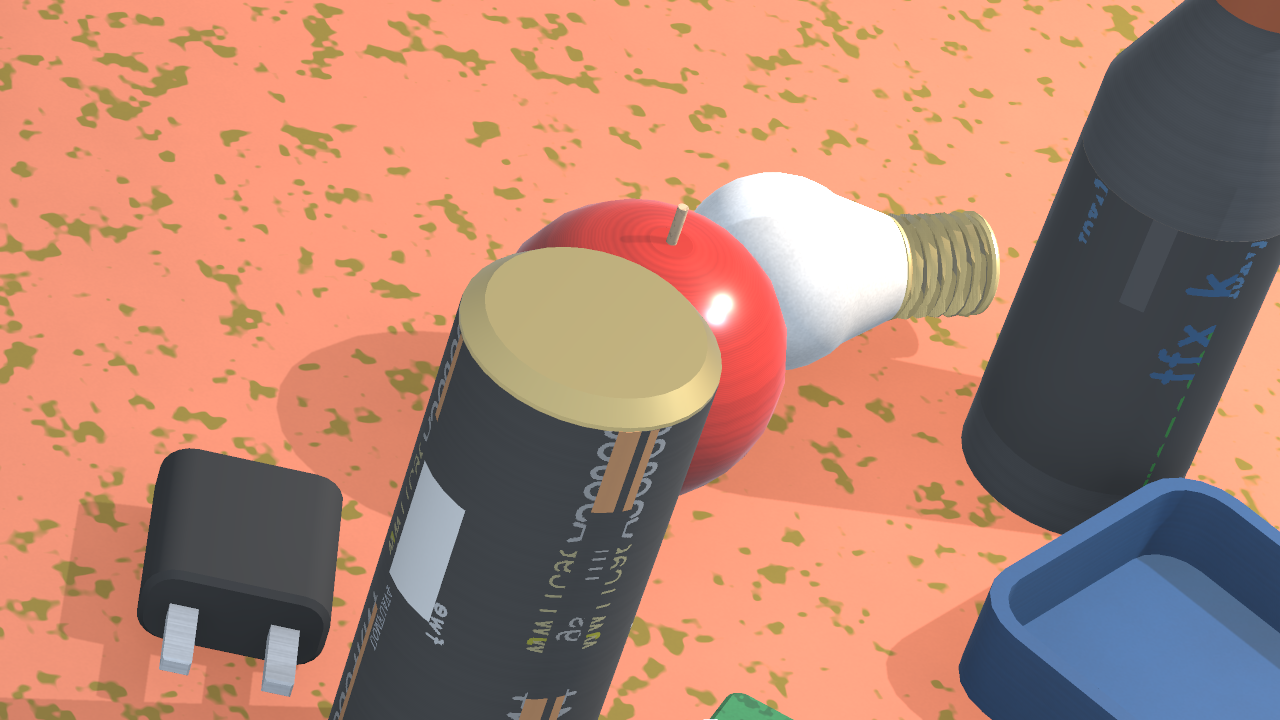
How far is the bulb at (854,259) from me, looking through this camera, in inches?
Answer:
46.8 in
How far is the charger at (240,562) from me, looking through this camera, in inches?
Answer:
42.5 in
How far is point (506,575) from me, looking through this camera, in inches?
Answer:
39.2 in
How far is point (502,100) from me, looking through this camera, in inches?
Answer:
49.9 in
How far is point (449,590) from me, looking through this camera, in inches?
Answer:
39.5 in
How far is point (630,508) from me, looking through this camera, in inches?
Answer:
38.9 in
Find the real distance, not the image one, between the bulb at (854,259) and point (506,575). Report lengths in inches.
Answer:
8.6 in
